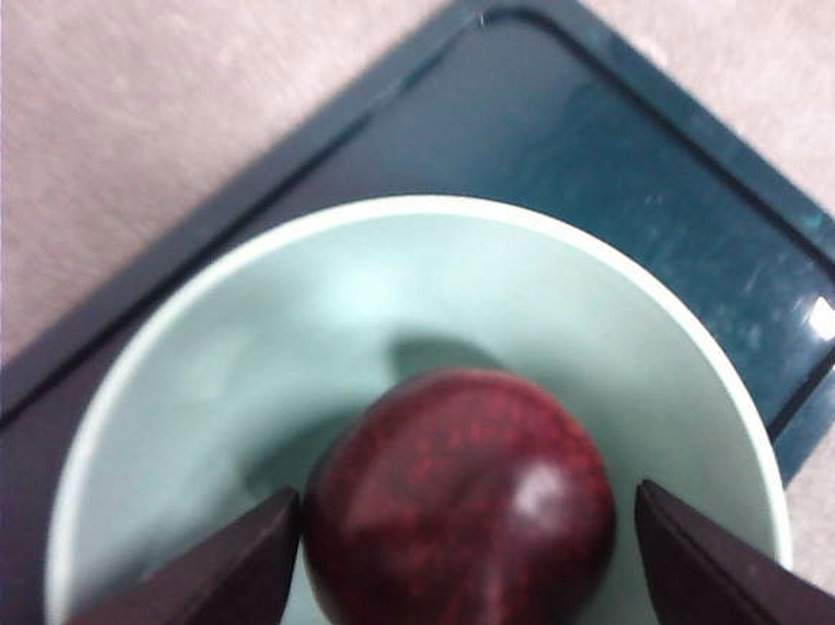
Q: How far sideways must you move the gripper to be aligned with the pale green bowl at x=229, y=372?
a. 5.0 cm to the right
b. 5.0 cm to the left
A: b.
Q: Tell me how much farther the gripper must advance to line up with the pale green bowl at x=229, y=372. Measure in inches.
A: 0.7 in.
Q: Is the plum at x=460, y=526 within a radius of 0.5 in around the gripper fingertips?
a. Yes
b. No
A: b.
